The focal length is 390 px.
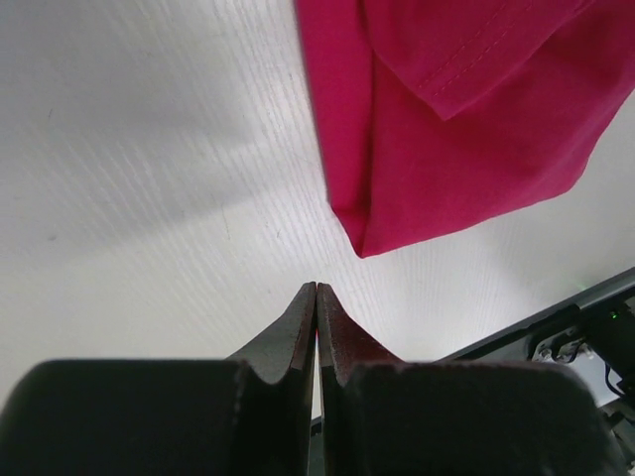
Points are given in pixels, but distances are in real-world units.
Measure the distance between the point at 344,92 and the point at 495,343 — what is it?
1.229ft

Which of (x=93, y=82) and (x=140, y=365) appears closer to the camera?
(x=140, y=365)

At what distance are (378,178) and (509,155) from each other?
6.1 cm

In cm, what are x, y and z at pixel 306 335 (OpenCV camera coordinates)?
(-0.3, 2.2, 9.3)

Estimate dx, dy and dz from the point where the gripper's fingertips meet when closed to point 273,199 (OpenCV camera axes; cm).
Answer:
(-2.2, -4.0, 5.2)

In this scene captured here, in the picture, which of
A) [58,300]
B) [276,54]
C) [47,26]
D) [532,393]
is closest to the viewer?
[532,393]

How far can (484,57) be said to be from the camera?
0.13m

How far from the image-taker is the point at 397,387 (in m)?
0.03

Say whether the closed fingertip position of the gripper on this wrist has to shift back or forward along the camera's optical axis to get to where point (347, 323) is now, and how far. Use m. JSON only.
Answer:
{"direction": "back", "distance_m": 0.049}

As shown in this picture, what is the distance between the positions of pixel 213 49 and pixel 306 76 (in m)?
0.04

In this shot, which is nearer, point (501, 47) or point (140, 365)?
point (140, 365)

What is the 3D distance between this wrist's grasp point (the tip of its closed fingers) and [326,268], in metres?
0.10

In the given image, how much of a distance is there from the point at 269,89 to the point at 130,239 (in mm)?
97

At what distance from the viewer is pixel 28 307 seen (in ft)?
0.63

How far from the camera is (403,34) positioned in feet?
0.46

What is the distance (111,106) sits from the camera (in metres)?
0.15

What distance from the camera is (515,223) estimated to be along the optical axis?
29.2 cm

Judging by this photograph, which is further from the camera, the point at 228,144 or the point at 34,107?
the point at 228,144

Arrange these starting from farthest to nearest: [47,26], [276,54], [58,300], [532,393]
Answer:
[58,300]
[276,54]
[47,26]
[532,393]

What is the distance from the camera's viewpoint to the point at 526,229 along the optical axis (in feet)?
0.99

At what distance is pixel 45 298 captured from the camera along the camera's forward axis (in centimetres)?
19.1

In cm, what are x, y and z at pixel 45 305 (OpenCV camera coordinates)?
(-13.8, 3.1, 19.3)

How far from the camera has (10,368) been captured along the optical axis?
0.694ft

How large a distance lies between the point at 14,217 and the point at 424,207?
0.601ft

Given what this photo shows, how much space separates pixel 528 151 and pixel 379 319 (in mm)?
177

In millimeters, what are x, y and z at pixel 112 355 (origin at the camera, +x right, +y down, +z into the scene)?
(-125, 67, 233)

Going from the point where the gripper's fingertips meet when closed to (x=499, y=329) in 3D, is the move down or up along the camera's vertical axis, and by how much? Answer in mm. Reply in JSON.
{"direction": "down", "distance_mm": 74}
